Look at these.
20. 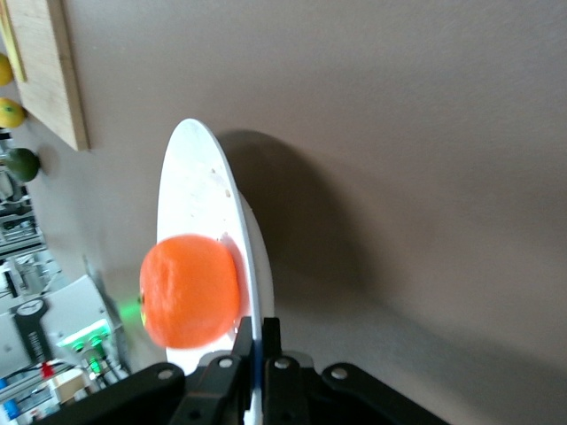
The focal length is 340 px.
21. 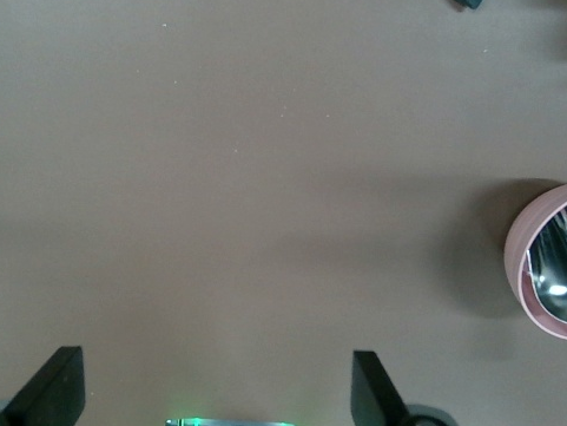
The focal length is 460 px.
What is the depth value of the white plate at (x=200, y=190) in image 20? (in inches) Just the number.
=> 9
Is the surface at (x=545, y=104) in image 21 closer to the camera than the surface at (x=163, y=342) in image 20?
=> no
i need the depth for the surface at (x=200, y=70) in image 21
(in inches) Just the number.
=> 20
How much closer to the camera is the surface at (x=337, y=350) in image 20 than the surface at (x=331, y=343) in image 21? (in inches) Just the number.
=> 17
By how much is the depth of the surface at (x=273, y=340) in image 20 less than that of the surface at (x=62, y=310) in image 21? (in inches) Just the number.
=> 18
